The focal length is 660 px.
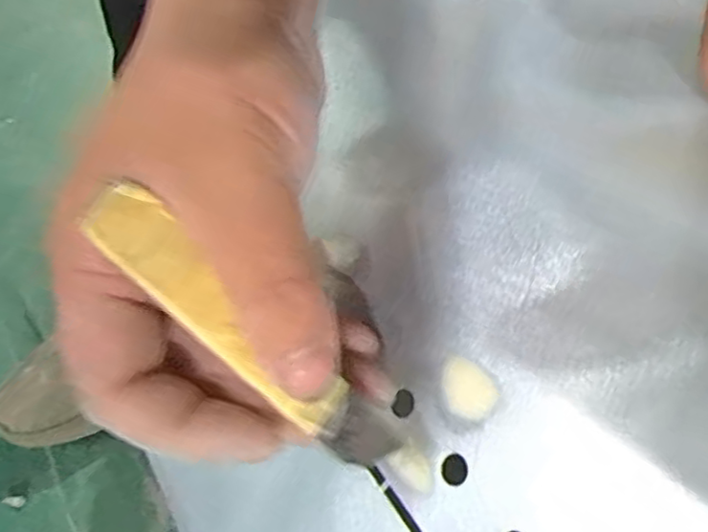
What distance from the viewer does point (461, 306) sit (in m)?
0.211

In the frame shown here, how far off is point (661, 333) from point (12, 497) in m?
0.508

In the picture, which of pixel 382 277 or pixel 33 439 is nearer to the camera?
pixel 382 277

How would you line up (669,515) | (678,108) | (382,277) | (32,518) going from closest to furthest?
1. (669,515)
2. (678,108)
3. (382,277)
4. (32,518)

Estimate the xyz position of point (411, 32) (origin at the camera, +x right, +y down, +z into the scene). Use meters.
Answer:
(0.023, -0.092, 0.260)

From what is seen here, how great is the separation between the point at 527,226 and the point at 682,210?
44 mm

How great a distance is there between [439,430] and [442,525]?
28 mm

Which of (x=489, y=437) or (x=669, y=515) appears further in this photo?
(x=489, y=437)

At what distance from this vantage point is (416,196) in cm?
23.3

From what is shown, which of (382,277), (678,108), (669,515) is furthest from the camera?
(382,277)

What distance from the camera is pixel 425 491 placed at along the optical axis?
204mm

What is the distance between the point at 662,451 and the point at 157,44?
165 millimetres

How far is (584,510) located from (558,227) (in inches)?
3.11

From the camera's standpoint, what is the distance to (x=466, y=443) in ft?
0.652

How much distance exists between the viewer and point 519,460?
7.34 inches

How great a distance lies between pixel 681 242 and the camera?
173 millimetres

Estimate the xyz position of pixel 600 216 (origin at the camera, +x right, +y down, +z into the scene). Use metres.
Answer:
(0.070, -0.014, 0.189)

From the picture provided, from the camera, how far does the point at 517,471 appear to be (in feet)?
0.612

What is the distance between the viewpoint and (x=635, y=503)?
0.537ft

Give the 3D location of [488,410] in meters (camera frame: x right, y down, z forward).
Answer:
(0.040, 0.043, 0.196)

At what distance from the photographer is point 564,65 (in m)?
0.207

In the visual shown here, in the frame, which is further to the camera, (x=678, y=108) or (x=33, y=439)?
(x=33, y=439)

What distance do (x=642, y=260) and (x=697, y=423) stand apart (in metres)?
0.044
